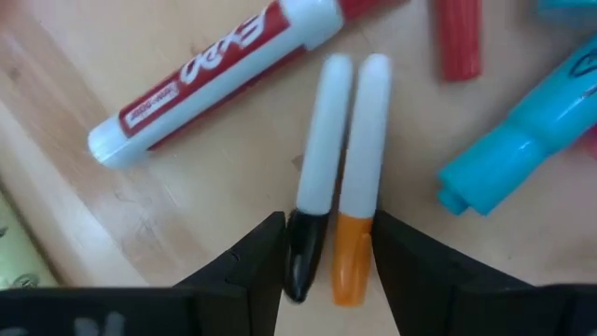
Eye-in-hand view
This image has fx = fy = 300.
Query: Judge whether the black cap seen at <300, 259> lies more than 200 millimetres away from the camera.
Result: no
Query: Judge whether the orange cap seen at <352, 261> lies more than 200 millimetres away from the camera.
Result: no
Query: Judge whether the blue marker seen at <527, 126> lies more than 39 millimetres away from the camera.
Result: yes
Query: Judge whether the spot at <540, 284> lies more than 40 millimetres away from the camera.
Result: yes
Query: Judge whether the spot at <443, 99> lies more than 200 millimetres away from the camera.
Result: no
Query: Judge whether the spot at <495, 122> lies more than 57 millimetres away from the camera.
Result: yes
